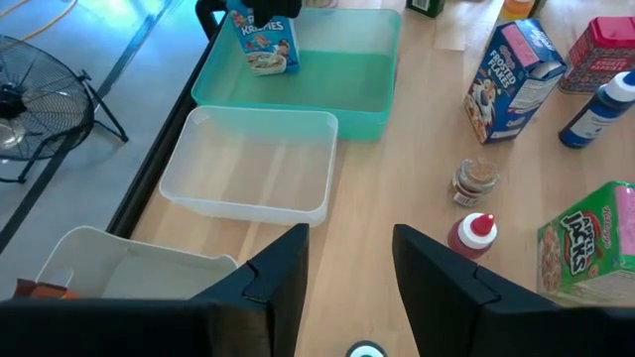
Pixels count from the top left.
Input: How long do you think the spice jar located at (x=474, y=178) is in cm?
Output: 5.7
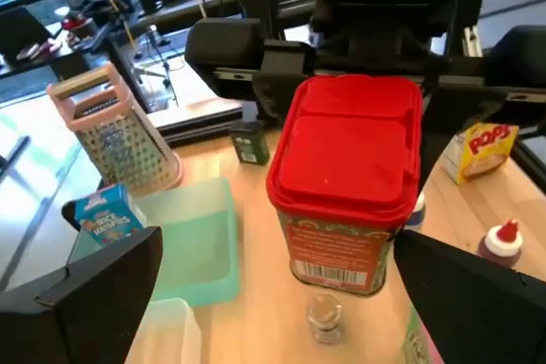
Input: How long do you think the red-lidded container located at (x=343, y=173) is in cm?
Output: 9.5
